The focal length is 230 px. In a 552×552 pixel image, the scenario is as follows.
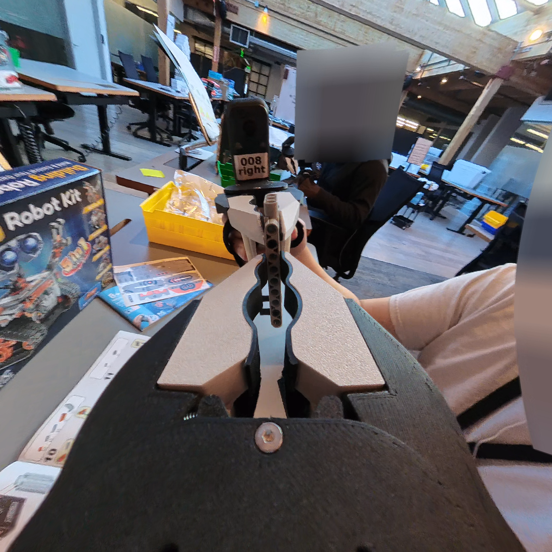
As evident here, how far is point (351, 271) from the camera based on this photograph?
4.615ft

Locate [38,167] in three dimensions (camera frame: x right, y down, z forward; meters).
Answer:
(-0.310, -0.142, 0.303)

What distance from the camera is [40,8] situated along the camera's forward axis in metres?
3.72

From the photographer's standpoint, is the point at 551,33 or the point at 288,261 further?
the point at 551,33

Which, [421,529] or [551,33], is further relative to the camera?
[551,33]

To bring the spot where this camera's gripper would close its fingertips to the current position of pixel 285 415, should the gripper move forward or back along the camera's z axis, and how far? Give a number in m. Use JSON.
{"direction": "forward", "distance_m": 0.213}

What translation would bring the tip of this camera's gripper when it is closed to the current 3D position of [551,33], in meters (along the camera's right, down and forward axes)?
(4.745, -4.166, 3.834)

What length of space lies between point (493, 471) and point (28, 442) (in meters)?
0.53

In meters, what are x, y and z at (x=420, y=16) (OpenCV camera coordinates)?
(2.690, -4.836, 4.321)

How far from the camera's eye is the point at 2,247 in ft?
0.80

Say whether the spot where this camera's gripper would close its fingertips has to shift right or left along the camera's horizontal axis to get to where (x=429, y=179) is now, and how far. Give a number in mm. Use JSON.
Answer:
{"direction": "right", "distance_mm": 3205}

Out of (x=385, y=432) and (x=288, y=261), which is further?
(x=288, y=261)

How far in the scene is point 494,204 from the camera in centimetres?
432.7

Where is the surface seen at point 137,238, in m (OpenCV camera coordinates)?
(-0.365, -0.098, 0.610)

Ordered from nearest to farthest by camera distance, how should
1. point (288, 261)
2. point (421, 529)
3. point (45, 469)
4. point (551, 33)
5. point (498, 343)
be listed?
point (421, 529) → point (288, 261) → point (45, 469) → point (498, 343) → point (551, 33)

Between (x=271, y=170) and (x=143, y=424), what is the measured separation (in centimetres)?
145.8

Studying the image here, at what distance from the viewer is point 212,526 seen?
39mm

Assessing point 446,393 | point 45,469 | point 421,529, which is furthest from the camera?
point 446,393

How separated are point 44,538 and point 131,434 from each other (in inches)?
0.69

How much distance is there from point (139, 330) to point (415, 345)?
486mm

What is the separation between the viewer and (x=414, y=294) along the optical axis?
40.5 cm

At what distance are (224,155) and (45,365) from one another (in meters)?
1.04

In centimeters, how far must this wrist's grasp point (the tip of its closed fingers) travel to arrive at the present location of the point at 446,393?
36.4

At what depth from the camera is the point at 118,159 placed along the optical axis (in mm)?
2894

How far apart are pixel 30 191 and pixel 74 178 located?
2.47 inches

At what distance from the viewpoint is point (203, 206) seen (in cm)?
65.6

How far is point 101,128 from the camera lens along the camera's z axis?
2.65 m
